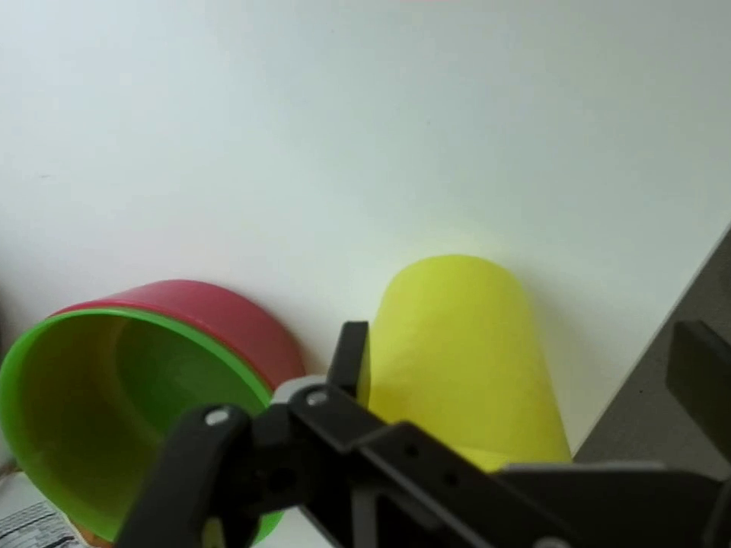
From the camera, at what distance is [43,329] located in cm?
21.6

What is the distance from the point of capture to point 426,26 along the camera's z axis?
188 mm

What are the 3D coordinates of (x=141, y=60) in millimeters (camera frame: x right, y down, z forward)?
(-82, -79, 216)

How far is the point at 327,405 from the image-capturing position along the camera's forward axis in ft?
0.371

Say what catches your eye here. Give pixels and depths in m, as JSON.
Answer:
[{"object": "yellow cup", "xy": [457, 343], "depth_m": 0.161}, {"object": "green bowl", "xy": [177, 373], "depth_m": 0.269}, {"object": "red bowl", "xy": [237, 319], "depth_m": 0.227}]

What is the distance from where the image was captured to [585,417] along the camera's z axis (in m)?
0.235

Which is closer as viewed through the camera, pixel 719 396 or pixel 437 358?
pixel 719 396

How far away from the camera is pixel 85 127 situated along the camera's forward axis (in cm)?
23.2

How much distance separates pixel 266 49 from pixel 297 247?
2.97 inches

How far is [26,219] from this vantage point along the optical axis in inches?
10.10

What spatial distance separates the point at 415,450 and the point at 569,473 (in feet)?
0.089

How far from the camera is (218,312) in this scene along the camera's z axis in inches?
8.81

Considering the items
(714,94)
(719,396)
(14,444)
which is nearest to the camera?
(719,396)

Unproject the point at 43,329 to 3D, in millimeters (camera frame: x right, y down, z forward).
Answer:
(-117, 20, 216)

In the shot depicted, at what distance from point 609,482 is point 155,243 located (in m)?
0.209

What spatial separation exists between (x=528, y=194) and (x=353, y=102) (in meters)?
0.072

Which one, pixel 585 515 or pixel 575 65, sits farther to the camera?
pixel 575 65

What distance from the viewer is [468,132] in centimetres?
19.9
